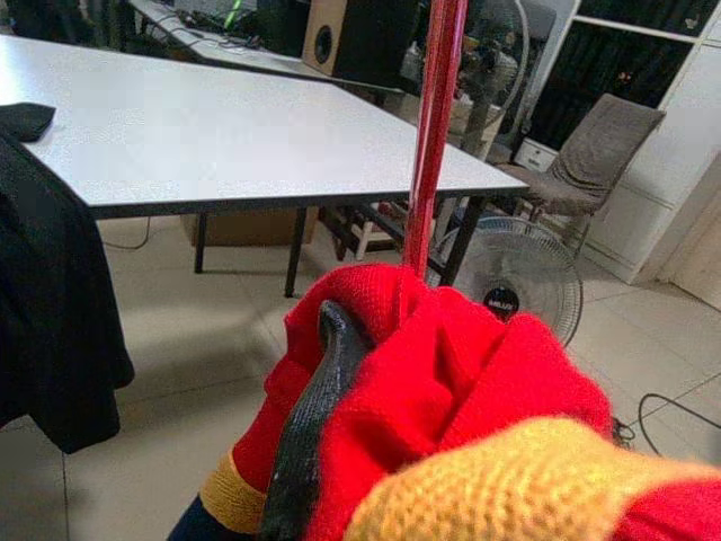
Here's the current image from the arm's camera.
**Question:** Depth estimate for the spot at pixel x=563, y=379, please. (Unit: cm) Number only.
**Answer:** 6.6

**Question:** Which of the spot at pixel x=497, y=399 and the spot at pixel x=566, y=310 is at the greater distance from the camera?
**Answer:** spot at pixel x=566, y=310

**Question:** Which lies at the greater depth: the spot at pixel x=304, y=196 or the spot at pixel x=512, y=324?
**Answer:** spot at pixel x=304, y=196

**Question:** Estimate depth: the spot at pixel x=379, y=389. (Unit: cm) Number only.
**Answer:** 6.3

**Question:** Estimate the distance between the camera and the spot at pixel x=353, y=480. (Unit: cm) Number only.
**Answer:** 6.1

